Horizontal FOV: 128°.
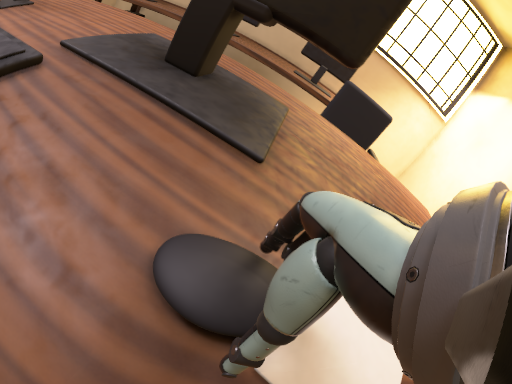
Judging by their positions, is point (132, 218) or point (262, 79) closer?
point (132, 218)

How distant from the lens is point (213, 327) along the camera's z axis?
14.5 cm

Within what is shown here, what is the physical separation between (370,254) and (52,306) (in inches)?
7.60

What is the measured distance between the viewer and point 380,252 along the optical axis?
0.198ft

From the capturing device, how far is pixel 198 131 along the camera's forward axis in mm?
344

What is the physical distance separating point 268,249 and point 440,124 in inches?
123.99

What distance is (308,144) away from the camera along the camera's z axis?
564mm

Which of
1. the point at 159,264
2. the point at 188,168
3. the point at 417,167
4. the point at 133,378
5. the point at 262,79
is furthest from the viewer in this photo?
the point at 417,167

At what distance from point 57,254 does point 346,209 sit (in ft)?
0.660

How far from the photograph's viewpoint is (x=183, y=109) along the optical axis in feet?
1.121

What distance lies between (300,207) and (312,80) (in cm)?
181.4

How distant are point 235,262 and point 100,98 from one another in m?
0.309

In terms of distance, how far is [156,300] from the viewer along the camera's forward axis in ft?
0.506

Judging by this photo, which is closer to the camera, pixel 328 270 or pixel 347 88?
pixel 328 270

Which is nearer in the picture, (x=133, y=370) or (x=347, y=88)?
(x=133, y=370)

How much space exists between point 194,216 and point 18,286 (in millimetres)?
183

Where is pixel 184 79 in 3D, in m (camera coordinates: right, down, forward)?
(-0.149, -0.235, 0.424)

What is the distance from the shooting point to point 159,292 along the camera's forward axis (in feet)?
0.525

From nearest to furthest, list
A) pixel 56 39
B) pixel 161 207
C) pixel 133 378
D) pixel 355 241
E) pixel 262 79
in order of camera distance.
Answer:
pixel 355 241
pixel 133 378
pixel 161 207
pixel 56 39
pixel 262 79

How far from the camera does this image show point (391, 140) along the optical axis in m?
2.471

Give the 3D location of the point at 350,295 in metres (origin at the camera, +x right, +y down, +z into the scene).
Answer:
(0.030, 0.033, 0.064)

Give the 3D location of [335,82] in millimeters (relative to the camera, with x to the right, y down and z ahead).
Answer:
(901, -1241, 2297)

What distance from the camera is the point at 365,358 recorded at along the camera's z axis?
0.654 feet
